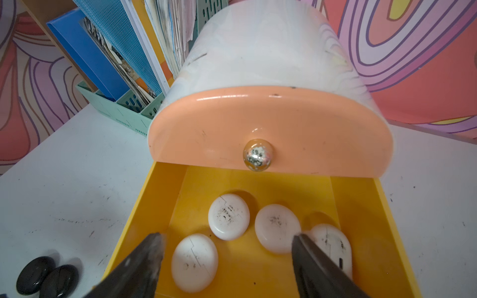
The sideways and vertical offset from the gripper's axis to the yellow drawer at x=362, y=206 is 125 mm right and 29 mm down.
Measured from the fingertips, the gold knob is 58 mm away.
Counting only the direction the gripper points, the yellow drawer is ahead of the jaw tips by 58 mm.
